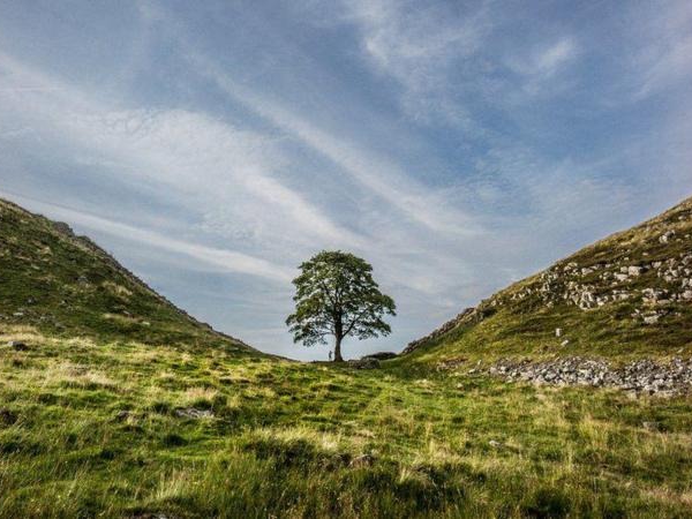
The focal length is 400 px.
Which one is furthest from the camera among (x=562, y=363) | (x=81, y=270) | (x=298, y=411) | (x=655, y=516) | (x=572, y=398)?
(x=81, y=270)

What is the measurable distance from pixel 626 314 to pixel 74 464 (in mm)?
37820

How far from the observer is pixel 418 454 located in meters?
10.4

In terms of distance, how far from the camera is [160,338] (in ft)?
107

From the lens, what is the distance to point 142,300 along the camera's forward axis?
152 feet

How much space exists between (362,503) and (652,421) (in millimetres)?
15366

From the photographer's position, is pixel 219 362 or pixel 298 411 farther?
pixel 219 362

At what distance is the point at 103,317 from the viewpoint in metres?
34.2

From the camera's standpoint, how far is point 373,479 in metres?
8.40

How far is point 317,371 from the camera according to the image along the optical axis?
25883mm

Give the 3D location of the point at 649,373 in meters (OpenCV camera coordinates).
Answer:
(18.07, 6.76, 23.25)

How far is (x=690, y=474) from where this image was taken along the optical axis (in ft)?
35.4

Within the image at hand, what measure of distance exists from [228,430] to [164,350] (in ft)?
55.5

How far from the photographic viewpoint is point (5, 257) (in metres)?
38.3

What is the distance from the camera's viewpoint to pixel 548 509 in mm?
8067

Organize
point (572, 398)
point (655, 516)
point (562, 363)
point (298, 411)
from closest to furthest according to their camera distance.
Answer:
point (655, 516)
point (298, 411)
point (572, 398)
point (562, 363)

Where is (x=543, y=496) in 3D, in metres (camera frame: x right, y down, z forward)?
(4.28, 5.12, 8.49)

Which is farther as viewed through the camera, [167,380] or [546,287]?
[546,287]

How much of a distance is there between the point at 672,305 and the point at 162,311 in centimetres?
4860

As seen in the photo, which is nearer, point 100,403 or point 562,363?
point 100,403

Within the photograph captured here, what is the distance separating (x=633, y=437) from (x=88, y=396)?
18.5 meters

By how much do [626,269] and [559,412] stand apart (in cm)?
2943

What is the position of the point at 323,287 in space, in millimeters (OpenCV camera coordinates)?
(-3067, 3938, 55012)
